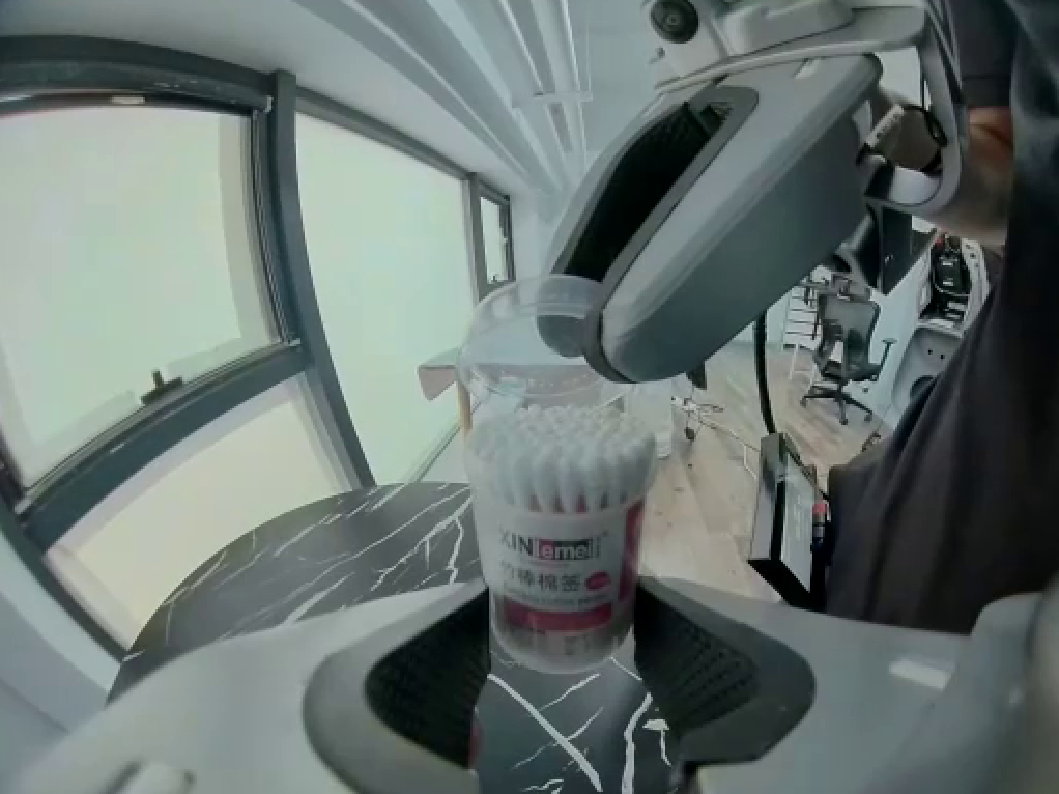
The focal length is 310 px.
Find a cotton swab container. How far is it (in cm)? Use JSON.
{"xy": [558, 465], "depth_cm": 7.4}
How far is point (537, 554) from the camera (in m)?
0.08
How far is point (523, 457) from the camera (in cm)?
7.6
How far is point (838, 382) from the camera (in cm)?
213.7
